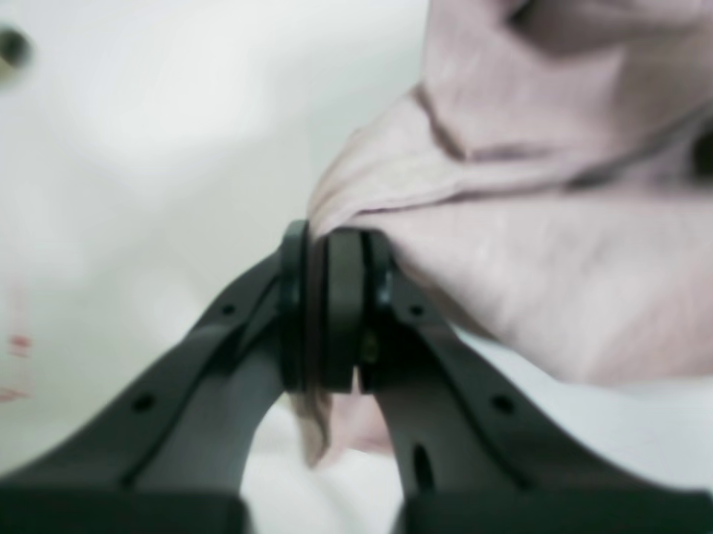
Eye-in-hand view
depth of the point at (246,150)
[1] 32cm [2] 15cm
1

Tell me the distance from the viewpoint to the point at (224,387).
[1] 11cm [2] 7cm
2

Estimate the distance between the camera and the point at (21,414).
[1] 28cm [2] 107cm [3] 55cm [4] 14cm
1

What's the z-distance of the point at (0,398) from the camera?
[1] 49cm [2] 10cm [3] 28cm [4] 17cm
3

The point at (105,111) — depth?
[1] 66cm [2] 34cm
2

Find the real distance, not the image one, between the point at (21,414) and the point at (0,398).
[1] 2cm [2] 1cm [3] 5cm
1

